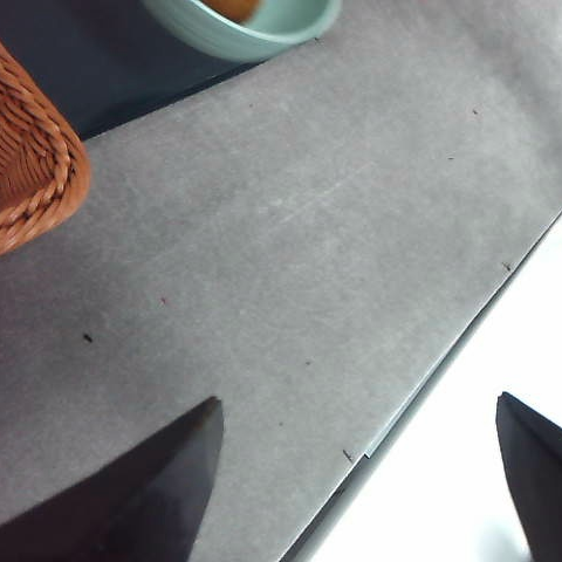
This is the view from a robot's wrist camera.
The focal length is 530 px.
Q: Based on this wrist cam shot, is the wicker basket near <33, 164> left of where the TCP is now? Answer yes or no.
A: Yes.
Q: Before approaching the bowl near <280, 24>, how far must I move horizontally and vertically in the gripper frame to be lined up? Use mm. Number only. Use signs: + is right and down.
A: -63, -113
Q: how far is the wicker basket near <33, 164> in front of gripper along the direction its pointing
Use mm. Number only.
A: 144
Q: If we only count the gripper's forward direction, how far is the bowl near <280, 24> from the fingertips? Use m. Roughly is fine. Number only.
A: 0.34
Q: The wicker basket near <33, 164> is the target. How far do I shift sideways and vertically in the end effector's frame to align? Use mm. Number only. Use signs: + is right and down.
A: -152, -35
